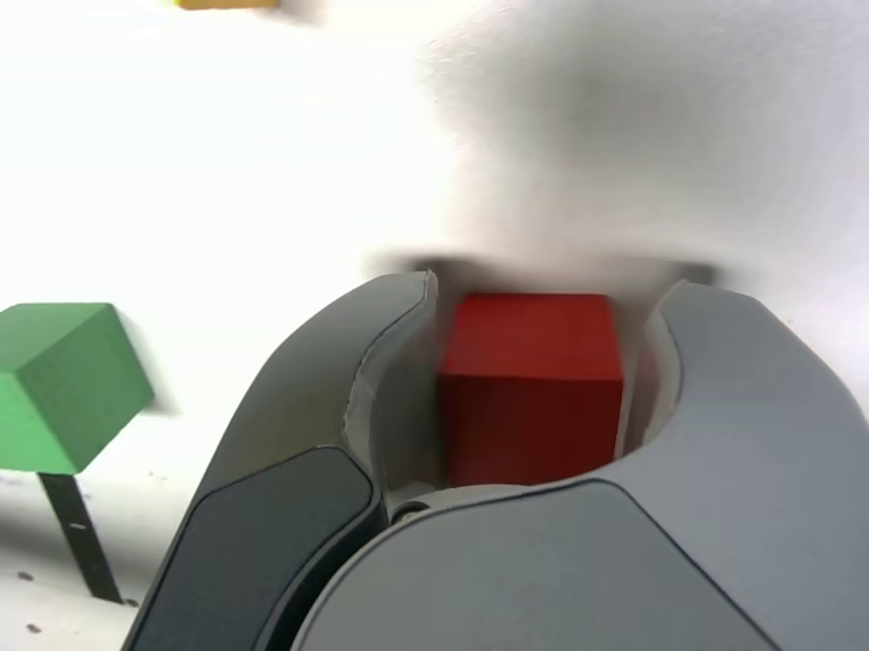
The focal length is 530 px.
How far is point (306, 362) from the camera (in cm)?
9.0
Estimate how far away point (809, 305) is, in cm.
13.4
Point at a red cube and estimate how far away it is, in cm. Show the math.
Position in the image: (530, 388)
Edges: (439, 389), (622, 389)
Apparent size = 622 − 439 = 183 px
Physical size ≈ 3.9 cm
Depth = focal length × physical size / apparent size = 530 × 3.9 / 183 = 11.3 cm
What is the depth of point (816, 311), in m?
0.14
